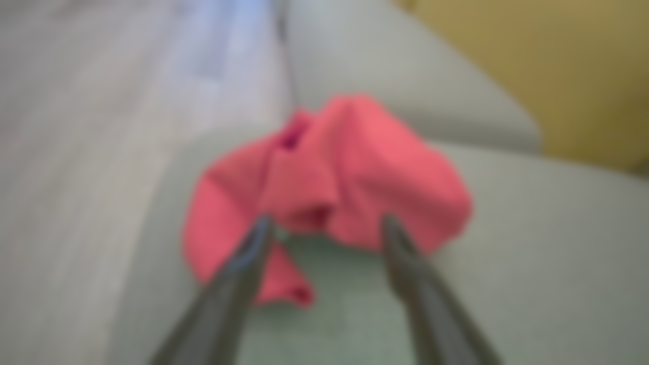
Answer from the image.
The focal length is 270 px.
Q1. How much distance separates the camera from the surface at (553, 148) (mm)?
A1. 682 mm

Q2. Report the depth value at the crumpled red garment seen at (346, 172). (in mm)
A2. 167 mm

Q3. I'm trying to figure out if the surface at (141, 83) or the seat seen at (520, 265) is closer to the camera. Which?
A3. the seat seen at (520, 265)

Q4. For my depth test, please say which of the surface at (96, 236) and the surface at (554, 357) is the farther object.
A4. the surface at (96, 236)

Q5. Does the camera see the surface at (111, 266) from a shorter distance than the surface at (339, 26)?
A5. yes

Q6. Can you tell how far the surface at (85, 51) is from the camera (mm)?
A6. 960 mm

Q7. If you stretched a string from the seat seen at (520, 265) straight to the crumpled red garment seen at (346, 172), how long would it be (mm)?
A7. 215 mm

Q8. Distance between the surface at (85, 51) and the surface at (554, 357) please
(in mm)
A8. 1433 mm

